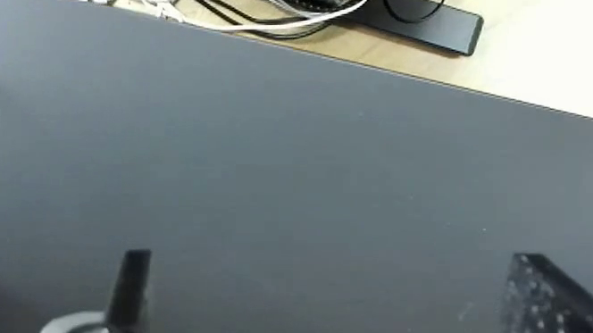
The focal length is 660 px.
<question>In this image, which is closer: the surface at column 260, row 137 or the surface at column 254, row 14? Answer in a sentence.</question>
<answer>Checking the surface at column 260, row 137 against the surface at column 254, row 14, the one with less depth is the surface at column 260, row 137.</answer>
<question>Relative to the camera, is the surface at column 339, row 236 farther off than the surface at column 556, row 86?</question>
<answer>No.</answer>
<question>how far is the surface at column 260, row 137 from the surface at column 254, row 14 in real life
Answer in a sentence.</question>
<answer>The vector from the surface at column 254, row 14 to the surface at column 260, row 137 has a length of 818mm.</answer>
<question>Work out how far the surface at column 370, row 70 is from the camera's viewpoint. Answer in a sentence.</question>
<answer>From the lens, the surface at column 370, row 70 is about 452mm away.</answer>
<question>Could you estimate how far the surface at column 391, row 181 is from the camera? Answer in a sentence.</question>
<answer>From where the picture was taken, the surface at column 391, row 181 is about 460mm away.</answer>
